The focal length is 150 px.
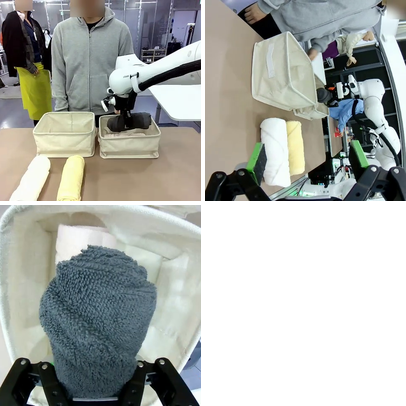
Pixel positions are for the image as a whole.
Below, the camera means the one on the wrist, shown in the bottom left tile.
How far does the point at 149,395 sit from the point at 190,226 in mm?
262

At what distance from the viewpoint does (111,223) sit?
0.148 meters

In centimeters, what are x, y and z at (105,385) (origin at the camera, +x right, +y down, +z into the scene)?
(0.3, 4.8, 8.4)

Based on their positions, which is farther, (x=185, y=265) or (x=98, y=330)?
(x=185, y=265)

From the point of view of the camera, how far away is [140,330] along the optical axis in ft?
0.291

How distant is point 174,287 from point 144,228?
0.112 metres

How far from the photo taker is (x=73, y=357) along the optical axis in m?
0.080

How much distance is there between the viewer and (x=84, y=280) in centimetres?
8.1

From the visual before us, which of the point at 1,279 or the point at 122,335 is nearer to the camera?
the point at 122,335

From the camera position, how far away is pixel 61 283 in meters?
0.084

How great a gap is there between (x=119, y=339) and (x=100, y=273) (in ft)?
0.123

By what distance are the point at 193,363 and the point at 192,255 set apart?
1234mm

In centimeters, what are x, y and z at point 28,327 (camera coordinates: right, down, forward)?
(-9.3, 2.8, 18.0)

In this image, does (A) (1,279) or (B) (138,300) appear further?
(A) (1,279)

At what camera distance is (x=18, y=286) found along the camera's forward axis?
0.144 meters

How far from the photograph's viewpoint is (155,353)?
0.854 ft

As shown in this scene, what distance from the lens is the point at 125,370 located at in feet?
0.280

